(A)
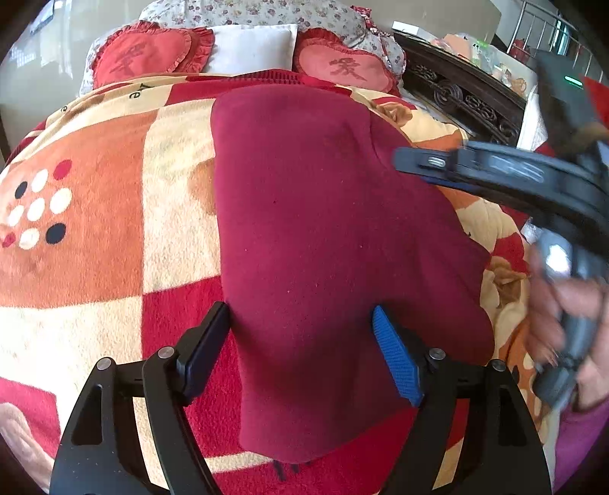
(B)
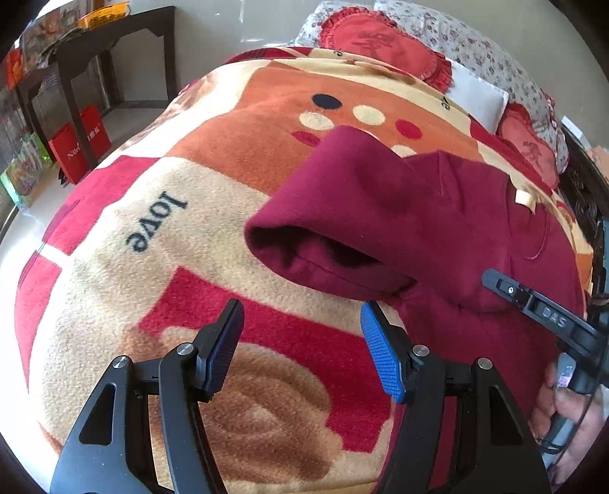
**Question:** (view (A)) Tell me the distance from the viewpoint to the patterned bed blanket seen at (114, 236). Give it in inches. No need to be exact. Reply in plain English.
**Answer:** It's about 6in away.

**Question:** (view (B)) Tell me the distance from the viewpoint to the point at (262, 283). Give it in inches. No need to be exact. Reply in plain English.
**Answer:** Looks like 6in.

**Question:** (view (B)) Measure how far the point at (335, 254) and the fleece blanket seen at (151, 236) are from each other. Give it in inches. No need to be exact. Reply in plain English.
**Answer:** About 5in, straight-line.

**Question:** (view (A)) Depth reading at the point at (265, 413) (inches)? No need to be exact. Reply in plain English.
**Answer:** Maybe 4in.

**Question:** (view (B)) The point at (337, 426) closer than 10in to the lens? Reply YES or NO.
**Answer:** YES

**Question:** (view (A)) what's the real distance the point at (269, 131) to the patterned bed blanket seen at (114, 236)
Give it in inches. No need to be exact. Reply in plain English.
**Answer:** Best guess: 6in.

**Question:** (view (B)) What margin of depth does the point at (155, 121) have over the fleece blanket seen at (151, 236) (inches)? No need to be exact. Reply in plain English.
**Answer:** 6in.

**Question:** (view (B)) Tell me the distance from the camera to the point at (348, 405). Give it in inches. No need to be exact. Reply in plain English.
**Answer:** The point at (348, 405) sits about 5in away.

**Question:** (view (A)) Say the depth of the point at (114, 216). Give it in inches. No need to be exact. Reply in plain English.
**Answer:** Somewhere near 6in.

